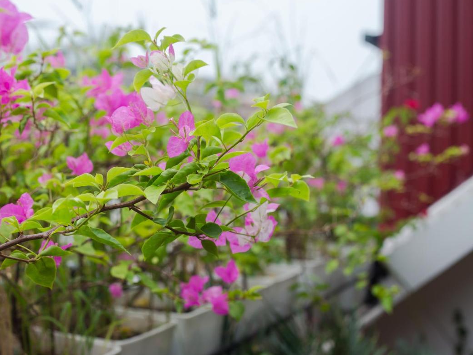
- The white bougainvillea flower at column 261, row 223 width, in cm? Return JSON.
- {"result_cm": 3.5}
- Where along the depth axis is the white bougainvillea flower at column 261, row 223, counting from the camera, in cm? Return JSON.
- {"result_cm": 90.5}
